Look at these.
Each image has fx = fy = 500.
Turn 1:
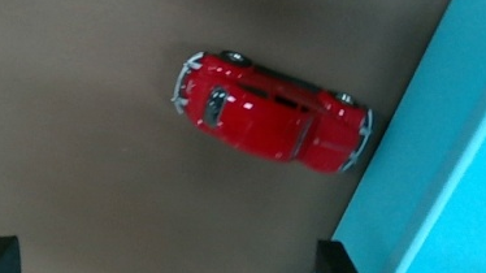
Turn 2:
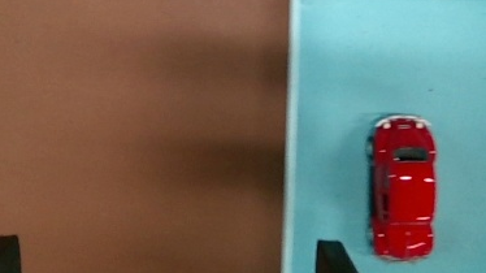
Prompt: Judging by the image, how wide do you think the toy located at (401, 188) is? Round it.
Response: Approximately 5 cm

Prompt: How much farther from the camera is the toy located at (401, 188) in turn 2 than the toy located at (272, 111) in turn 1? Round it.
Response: 8 cm

